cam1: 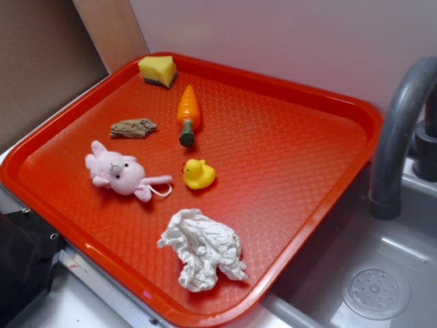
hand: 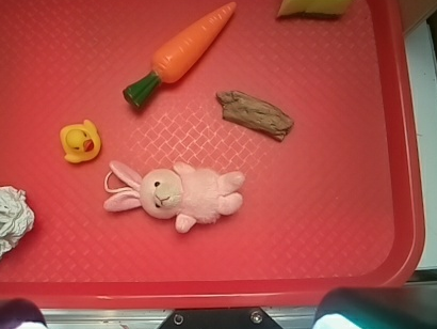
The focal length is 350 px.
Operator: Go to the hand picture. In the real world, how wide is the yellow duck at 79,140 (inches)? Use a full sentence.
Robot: The width of the yellow duck at 79,140 is 1.2 in.
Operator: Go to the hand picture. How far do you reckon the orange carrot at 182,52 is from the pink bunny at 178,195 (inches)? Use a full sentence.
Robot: A string stretched from the orange carrot at 182,52 to the pink bunny at 178,195 would measure 4.6 in.
